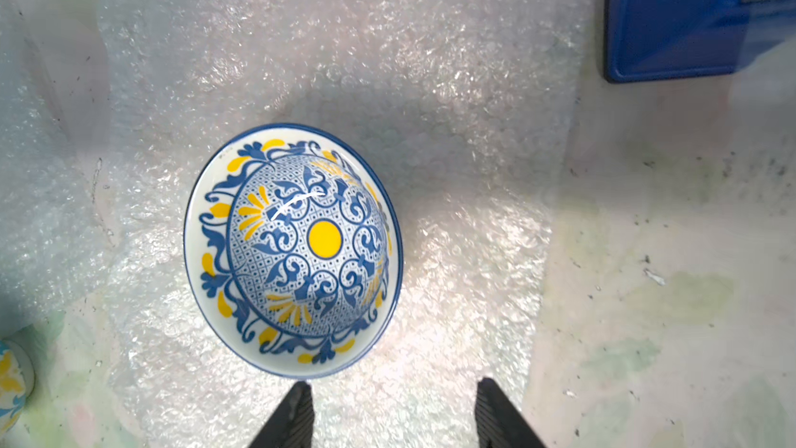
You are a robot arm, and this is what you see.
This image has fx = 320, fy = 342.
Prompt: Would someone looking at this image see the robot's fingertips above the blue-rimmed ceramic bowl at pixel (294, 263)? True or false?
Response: False.

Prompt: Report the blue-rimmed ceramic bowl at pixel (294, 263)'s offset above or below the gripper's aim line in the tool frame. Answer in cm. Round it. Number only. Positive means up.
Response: -3

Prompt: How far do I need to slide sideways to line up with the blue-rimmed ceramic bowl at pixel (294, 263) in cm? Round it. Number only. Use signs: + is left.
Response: 6

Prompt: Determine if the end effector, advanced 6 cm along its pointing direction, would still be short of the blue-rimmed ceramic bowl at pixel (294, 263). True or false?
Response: True.

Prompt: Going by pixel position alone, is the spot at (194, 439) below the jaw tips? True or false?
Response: True.

